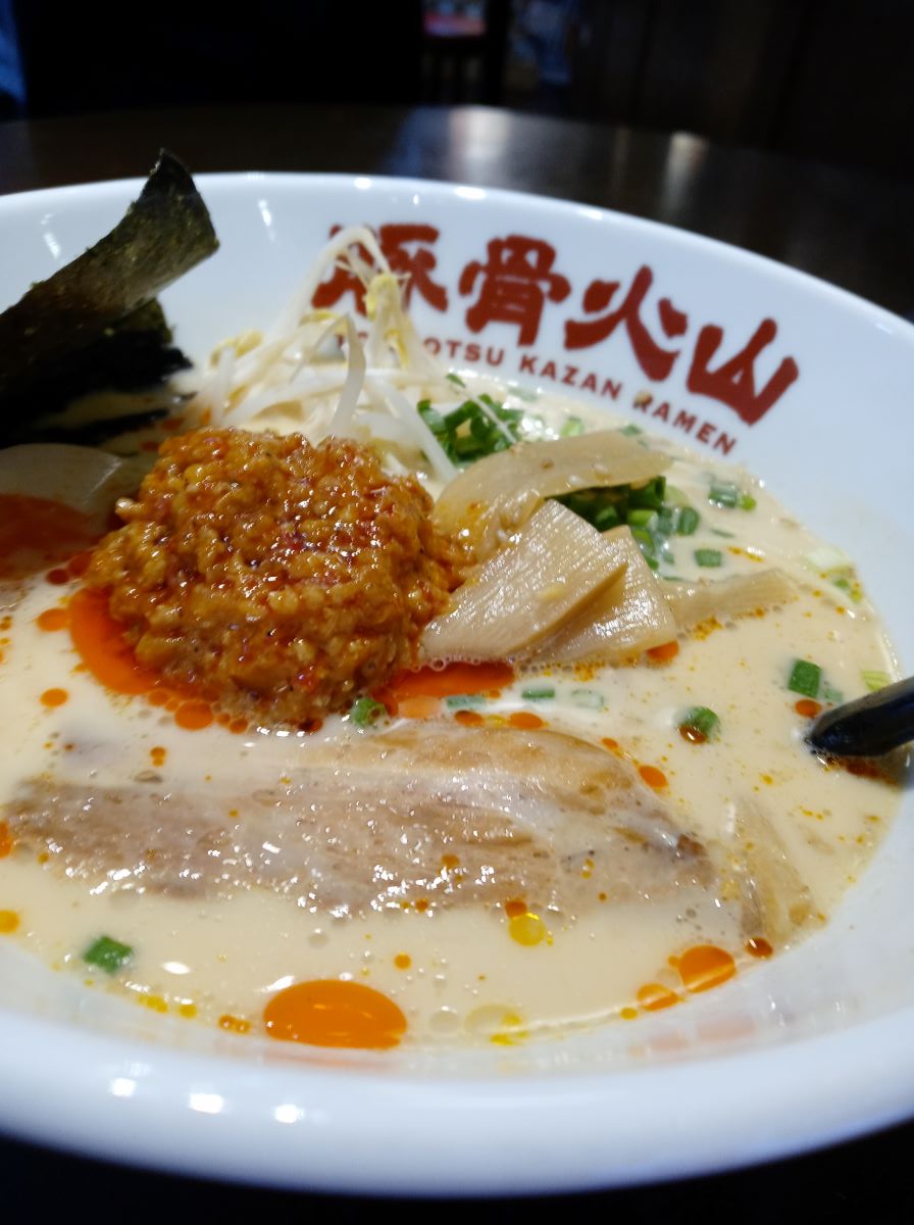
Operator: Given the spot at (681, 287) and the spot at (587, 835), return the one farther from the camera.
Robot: spot at (681, 287)
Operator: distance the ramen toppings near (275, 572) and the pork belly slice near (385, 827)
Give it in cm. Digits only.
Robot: 4.6
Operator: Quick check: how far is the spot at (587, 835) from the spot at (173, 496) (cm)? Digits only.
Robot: 8.9
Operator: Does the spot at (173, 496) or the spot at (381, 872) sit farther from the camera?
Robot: spot at (173, 496)
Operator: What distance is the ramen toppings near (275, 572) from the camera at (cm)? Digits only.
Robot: 20.6
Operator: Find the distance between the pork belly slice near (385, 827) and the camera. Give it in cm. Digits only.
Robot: 19.0
